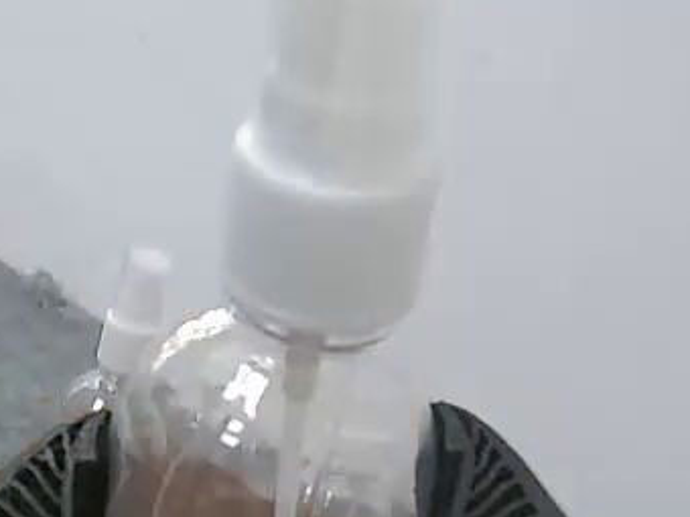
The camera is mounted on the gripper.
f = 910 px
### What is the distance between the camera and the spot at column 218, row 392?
About 11.1 cm

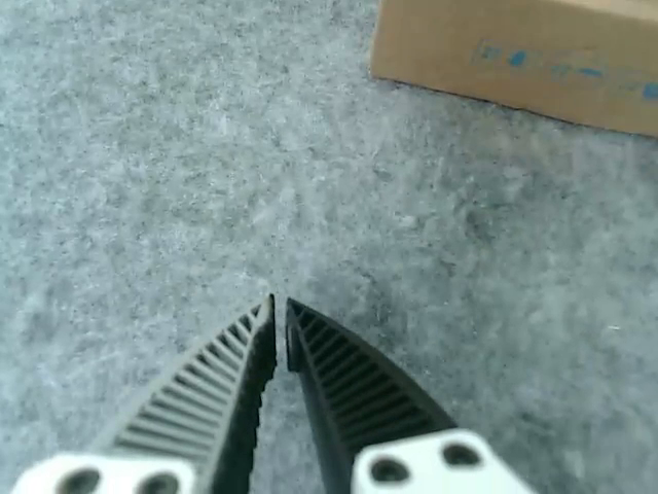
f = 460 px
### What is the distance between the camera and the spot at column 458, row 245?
About 16.4 cm

